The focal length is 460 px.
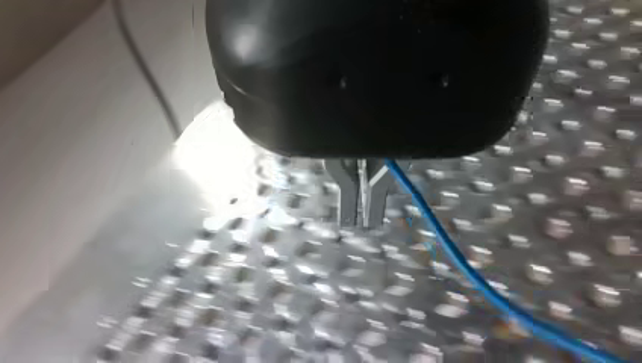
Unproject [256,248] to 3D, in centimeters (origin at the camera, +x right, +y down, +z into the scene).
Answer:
(-3.0, 2.3, 19.5)

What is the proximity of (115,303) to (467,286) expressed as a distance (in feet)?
0.47

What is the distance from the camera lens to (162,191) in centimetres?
23.4

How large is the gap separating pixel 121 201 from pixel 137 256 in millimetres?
43

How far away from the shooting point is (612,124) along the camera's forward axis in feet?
0.60

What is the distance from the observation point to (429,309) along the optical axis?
15.8 cm

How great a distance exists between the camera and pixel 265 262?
0.19 metres

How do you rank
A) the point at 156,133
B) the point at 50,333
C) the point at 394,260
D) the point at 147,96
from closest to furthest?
1. the point at 394,260
2. the point at 50,333
3. the point at 156,133
4. the point at 147,96

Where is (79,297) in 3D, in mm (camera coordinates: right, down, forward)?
(-110, 45, 206)

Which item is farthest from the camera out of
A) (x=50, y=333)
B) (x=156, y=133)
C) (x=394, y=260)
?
(x=156, y=133)

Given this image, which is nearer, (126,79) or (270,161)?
(270,161)

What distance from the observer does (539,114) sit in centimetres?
19.7

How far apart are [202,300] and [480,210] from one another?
0.12 meters

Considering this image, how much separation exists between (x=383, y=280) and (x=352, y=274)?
1.3 centimetres

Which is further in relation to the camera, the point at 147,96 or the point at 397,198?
the point at 147,96

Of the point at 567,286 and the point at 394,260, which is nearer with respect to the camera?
the point at 567,286

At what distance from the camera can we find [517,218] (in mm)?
170

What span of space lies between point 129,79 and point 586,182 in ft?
0.94

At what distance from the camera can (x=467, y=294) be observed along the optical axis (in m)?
0.16

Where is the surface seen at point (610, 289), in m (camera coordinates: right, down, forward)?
(0.090, 0.030, 0.146)

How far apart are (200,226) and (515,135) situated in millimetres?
144

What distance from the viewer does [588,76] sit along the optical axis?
0.664 ft

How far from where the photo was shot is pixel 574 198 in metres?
0.17
